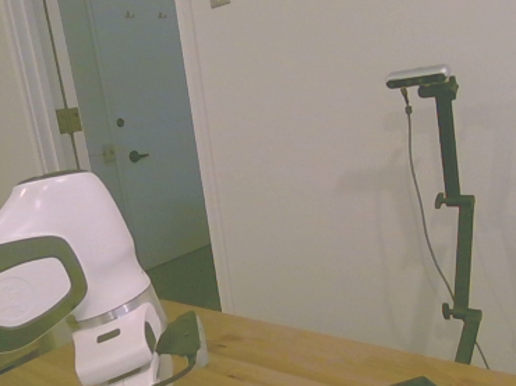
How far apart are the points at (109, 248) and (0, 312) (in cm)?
10.6
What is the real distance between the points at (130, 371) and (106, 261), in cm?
9.9
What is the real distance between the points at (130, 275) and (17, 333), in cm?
11.2
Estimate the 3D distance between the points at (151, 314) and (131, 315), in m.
0.018
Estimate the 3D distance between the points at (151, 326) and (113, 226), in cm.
9.7
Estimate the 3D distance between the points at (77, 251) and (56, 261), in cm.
2.6
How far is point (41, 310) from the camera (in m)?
0.435
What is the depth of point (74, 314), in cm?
48.9
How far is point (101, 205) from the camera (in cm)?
48.6
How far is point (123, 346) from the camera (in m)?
0.459
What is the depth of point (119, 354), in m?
0.452
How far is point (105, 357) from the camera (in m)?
0.454
